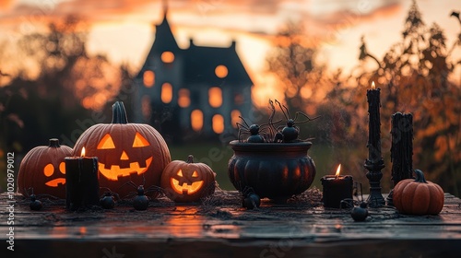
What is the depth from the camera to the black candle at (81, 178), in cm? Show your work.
Edge pixels: (83, 147), (85, 208)
Physical size across the line of sight ≈ 34.8 cm
Size in pixels = √((85 - 83)² + (208 - 147)²) = 61 px
Focal length ≈ 560 px
Distance from the camera = focal length · physical size / size in pixels = 560 · 34.8 / 61 = 319.5 cm
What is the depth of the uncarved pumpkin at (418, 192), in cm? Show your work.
Edge pixels: (392, 192), (444, 192)
Physical size across the line of sight ≈ 28.0 cm
Size in pixels = 444 - 392 = 52 px
Distance from the camera = focal length · physical size / size in pixels = 560 · 28.0 / 52 = 301.5 cm
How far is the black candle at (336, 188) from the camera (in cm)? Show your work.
Edge pixels: (339, 164), (339, 208)
Physical size across the line of sight ≈ 26.0 cm
Size in pixels = 208 - 164 = 44 px
Distance from the camera = focal length · physical size / size in pixels = 560 · 26.0 / 44 = 330.9 cm
